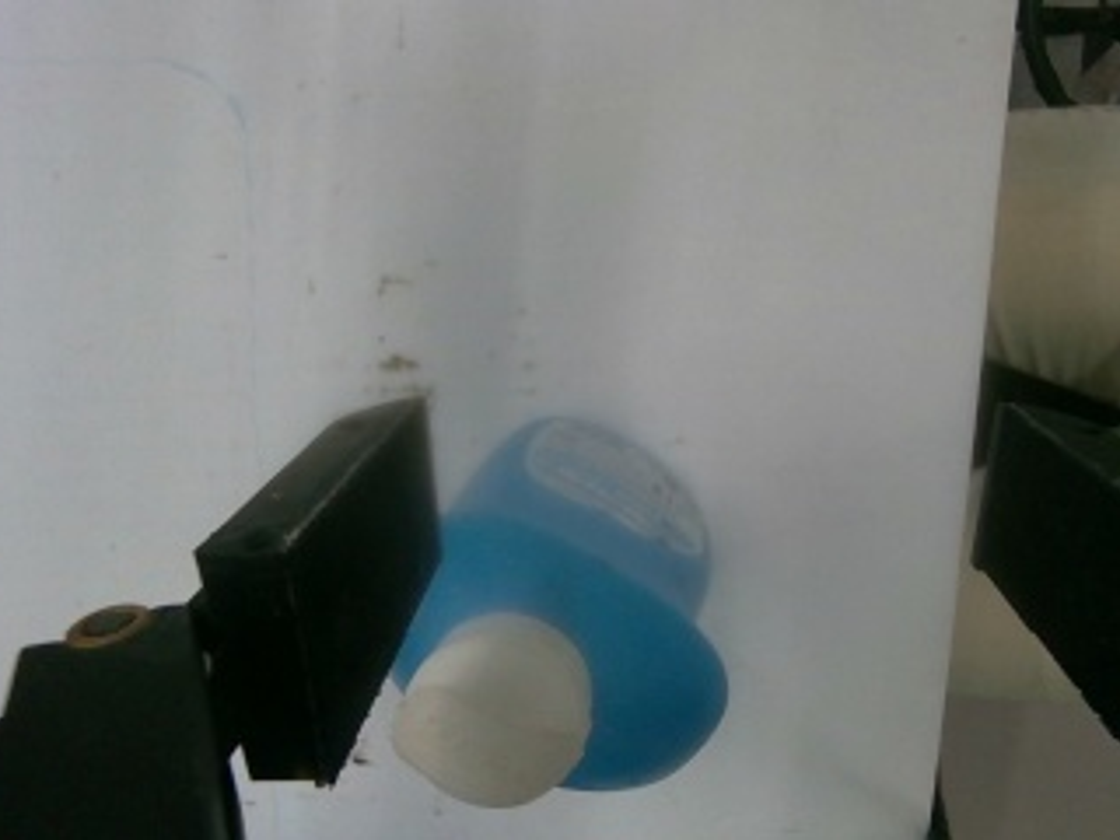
Input: If I'm looking through this camera, how far away is the bottle? Answer in a sentence.
Output: Its depth is about 136 mm.
Input: Does a 20 mm opening suffice to grasp the white cap across its width?
Output: No.
Input: Estimate the real-world distance between the white cap at x=491, y=726 and the bottle at x=558, y=673. Tell me briefly.
Output: Roughly 15 mm in a straight line.
Input: Say the depth of the white cap. Tell me briefly.
Output: Somewhere near 127 mm.
